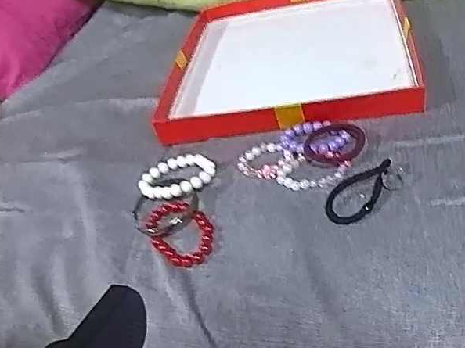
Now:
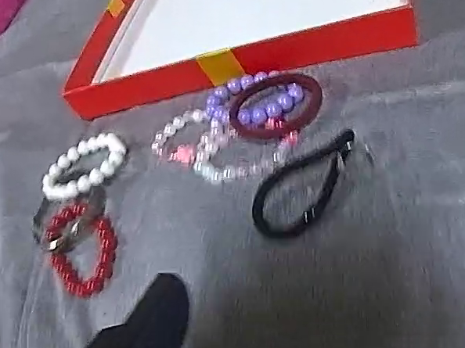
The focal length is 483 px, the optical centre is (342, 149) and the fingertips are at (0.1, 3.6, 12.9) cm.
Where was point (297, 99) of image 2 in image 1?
[348, 141]
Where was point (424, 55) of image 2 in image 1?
[429, 118]
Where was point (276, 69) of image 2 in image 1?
[328, 120]
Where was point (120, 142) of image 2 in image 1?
[210, 161]
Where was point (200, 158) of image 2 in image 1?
[280, 174]
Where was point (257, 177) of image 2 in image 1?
[325, 187]
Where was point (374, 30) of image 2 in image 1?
[397, 100]
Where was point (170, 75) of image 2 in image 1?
[247, 117]
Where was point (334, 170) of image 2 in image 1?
[379, 183]
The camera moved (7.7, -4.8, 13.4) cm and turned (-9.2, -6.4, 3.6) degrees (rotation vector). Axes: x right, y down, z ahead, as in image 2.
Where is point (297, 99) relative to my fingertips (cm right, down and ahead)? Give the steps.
In image 1: (348, 141)
Lens distortion: small
With the camera's turn undone = (348, 141) rotated by (9.2, 6.4, -3.6) degrees = (400, 60)
Shift in x = 400 - 297 = 103 px
Pixels from centre = 400 - 342 = 58 px
Depth = (focal length · move right - pixels from centre · move ahead) / shift = (483 · 7.7 - 58 · 13.4) / 103 = (3719.1 - 777.2) / 103 = 2941.9 / 103 = 28.6 cm
Right of the camera = (x - centre x) · depth / focal length = (297 - 342) · 28.6 / 483 = -2.7 cm
Down from the camera = (y - centre y) · depth / focal length = (99 - 149) · 28.6 / 483 = -3.0 cm
Offset = (right, down, depth) - fingertips = (-2.7, -3.0, 28.6) - (0.1, 3.6, 12.9) = (-2.8, -6.6, 15.7) cm
Between the fingers? no
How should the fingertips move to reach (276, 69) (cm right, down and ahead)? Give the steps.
In image 1: (328, 120)
Lens distortion: small
With the camera's turn undone = (328, 120) rotated by (9.2, 6.4, -3.6) degrees = (378, 40)
Shift in x = 378 - 276 = 102 px
Pixels from centre = 378 - 342 = 36 px
Depth = (focal length · move right - pixels from centre · move ahead) / shift = (483 · 7.7 - 36 · 13.4) / 102 = (3719.1 - 482.4) / 102 = 3236.7 / 102 = 31.7 cm
Right of the camera = (x - centre x) · depth / focal length = (276 - 342) · 31.7 / 483 = -4.3 cm
Down from the camera = (y - centre y) · depth / focal length = (69 - 149) · 31.7 / 483 = -5.3 cm
Offset = (right, down, depth) - fingertips = (-4.3, -5.3, 31.7) - (0.1, 3.6, 12.9) = (-4.4, -8.9, 18.8) cm
Between the fingers? no
